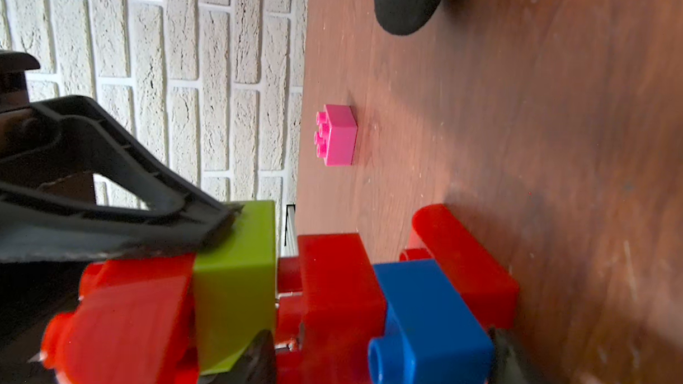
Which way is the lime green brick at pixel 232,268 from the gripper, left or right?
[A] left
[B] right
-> [A]
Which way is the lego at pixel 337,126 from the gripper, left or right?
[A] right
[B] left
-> [B]
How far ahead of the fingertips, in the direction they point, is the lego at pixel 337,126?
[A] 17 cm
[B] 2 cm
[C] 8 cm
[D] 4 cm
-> [A]
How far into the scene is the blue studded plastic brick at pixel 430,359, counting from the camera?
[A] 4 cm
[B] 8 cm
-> [B]
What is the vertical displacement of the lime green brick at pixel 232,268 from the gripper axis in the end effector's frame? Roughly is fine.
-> 2 cm up.
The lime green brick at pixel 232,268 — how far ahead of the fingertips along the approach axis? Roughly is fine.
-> 1 cm.
